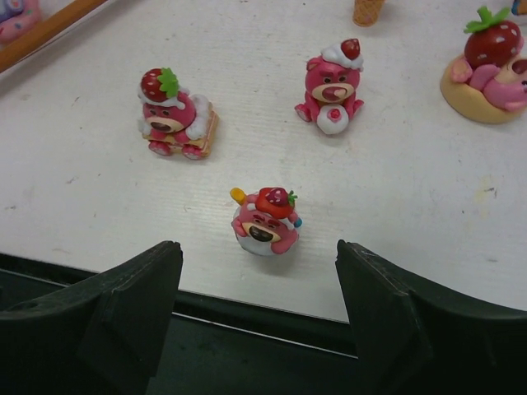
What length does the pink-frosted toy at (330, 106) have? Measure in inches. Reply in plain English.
The actual length of the pink-frosted toy at (330, 106) is close to 2.4 inches.
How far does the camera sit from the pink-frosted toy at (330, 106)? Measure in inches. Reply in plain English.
The camera depth at the pink-frosted toy at (330, 106) is 9.0 inches.
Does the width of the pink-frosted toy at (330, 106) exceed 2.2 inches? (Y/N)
N
